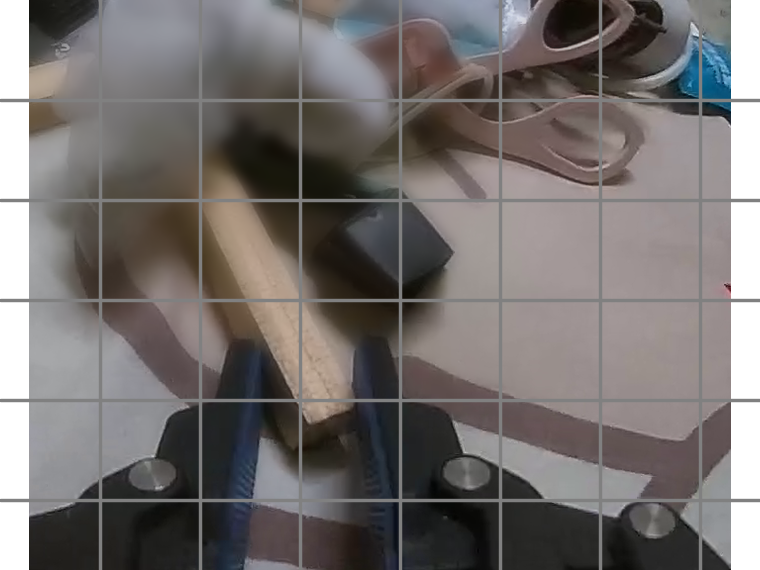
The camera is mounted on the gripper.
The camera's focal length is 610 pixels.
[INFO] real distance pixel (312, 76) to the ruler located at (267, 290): 5 cm
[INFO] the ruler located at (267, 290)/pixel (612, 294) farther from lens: Pixel (612, 294)
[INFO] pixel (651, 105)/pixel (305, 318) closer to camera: Pixel (305, 318)
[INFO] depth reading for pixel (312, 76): 14 cm
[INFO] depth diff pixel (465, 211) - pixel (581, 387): 3 cm
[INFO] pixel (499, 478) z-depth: 8 cm
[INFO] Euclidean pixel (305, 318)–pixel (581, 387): 7 cm
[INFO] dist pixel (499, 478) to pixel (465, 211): 11 cm
